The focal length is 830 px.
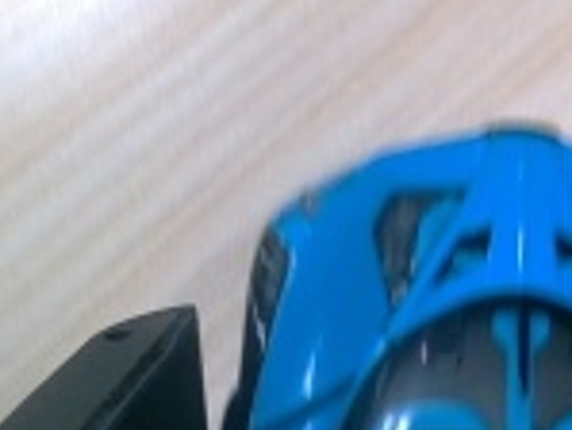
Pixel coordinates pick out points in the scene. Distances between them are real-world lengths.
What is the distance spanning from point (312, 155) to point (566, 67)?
4.7cm

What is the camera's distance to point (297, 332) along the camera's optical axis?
8.3 cm

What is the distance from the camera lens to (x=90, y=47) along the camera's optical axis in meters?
0.156

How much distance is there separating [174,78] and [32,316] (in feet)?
0.156

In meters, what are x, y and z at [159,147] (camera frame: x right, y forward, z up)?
(-0.020, 0.144, 0.011)

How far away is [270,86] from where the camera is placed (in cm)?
14.7

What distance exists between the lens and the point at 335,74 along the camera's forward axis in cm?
14.7

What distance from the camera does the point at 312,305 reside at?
0.084 m

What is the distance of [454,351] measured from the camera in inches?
3.04

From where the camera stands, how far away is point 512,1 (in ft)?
0.495

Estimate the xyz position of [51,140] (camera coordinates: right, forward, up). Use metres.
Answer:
(-0.038, 0.147, 0.012)

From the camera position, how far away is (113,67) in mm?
154

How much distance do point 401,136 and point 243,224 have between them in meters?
0.030

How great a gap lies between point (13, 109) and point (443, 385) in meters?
0.102

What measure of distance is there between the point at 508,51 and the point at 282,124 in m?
0.042

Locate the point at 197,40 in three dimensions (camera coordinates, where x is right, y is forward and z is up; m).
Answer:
(-0.015, 0.154, 0.030)

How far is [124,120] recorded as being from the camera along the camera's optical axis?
14.7 centimetres

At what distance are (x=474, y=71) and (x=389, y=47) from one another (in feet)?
0.051
